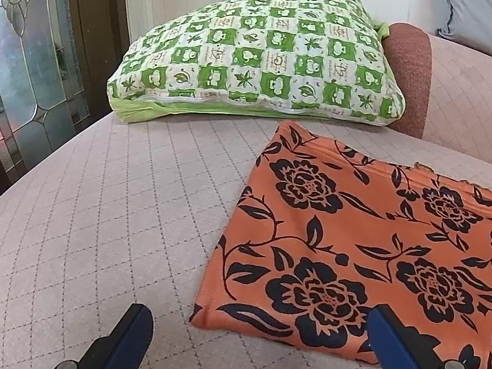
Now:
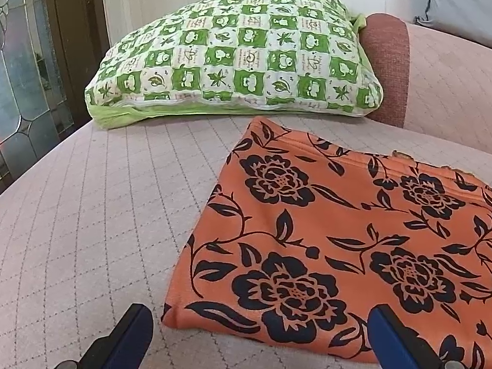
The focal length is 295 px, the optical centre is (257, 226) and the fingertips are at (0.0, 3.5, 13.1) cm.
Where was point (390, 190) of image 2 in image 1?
[412, 201]
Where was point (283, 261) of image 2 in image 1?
[314, 266]
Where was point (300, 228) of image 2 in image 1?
[329, 235]
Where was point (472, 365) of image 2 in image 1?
out of view
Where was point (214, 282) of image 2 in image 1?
[247, 285]
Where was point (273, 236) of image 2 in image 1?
[303, 241]
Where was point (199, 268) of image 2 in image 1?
[232, 270]
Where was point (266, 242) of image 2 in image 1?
[298, 247]
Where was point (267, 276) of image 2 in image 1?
[299, 281]
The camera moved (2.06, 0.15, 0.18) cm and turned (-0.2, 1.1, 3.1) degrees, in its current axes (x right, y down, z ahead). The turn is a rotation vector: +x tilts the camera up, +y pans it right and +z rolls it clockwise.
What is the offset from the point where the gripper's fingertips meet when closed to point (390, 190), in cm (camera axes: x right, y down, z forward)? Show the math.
Same point in image 1: (412, 201)
Lens distortion: too large to triangulate
Depth by eye ≈ 29.8 cm
Right of the camera ≈ 14.5 cm
Down from the camera ≈ -4.0 cm
From the fingertips = (right, down, depth) − fingertips = (14.5, -4.0, 29.8) − (0.0, 3.5, 13.1) = (14.5, -7.5, 16.7) cm
Between the fingers? no
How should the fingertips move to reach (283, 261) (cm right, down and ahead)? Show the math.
Same point in image 1: (314, 266)
Lens distortion: small
Corrected for the turn = (314, 266) rotated by (0.2, -1.1, -3.1) degrees = (310, 262)
Shift in x = 310 − 283 = 27 px
Pixels from centre = 310 − 257 = 53 px
Depth = (focal length × move right − pixels from centre × move ahead) ÷ shift = (295 × 2.06 − 53 × 0.18) ÷ 27 = (607.7 − 9.54) ÷ 27 = 598.16 ÷ 27 = 22.2 cm
Right of the camera = (x − centre x) × depth ÷ focal length = (283 − 257) × 22.2 ÷ 295 = 2.0 cm
Down from the camera = (y − centre y) × depth ÷ focal length = (261 − 226) × 22.2 ÷ 295 = 2.6 cm
From the fingertips = (right, down, depth) − fingertips = (2.0, 2.6, 22.2) − (0.0, 3.5, 13.1) = (2.0, -0.9, 9.1) cm
Between the fingers? no
